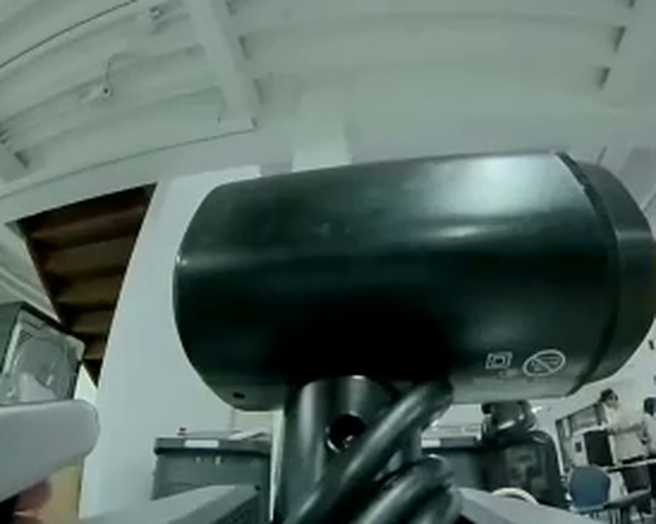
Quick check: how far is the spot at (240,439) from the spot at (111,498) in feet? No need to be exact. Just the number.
2
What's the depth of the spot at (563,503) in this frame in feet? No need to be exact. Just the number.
3
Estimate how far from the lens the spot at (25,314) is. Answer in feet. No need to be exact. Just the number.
6
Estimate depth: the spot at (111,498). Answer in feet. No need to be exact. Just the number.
4
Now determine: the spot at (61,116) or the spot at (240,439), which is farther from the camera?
spot at (61,116)
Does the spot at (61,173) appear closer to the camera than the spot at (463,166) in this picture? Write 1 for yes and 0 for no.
0
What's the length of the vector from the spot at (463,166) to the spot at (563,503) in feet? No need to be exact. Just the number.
5
